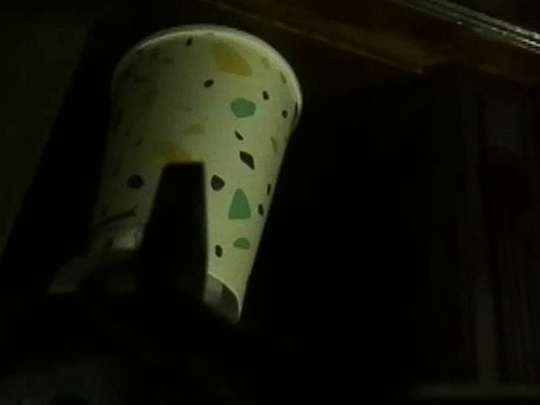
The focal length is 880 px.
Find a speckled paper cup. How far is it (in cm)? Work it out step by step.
Pixel: (242, 127)
Opposite edges: (108, 138), (275, 187)
Size in pixels = sqrt((275 - 108)^2 + (187 - 138)^2) = 174 px
Actual size: about 7.0 cm
Depth = focal length * actual size / size in pixels = 880 * 7.0 / 174 = 35.4 cm
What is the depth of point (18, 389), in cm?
9.8
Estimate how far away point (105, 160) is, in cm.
35.5
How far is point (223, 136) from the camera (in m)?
0.343
